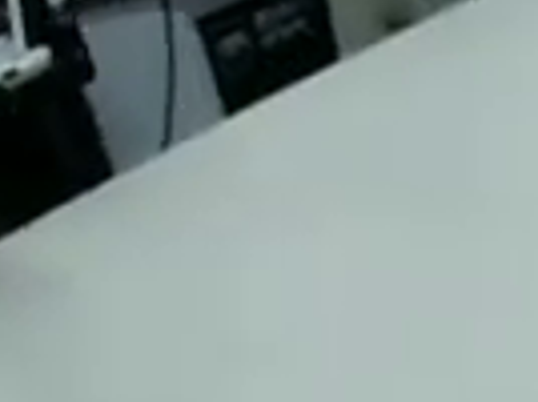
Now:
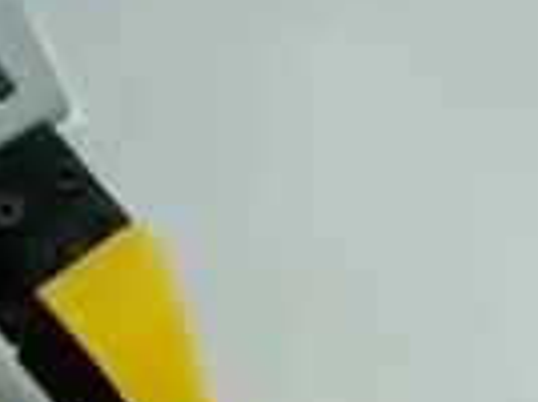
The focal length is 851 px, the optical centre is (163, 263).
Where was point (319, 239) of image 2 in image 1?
out of view
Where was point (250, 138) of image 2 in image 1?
out of view
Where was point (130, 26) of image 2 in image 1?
out of view
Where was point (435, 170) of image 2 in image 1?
out of view
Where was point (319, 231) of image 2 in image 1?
out of view
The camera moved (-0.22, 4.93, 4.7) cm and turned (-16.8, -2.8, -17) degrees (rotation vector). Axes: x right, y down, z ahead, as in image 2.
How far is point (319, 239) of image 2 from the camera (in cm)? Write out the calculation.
Match in image 1: out of view, so can't triangulate
Depth ≈ 21.8 cm
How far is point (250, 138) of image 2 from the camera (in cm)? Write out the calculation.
Match in image 1: out of view, so can't triangulate
Depth ≈ 25.9 cm
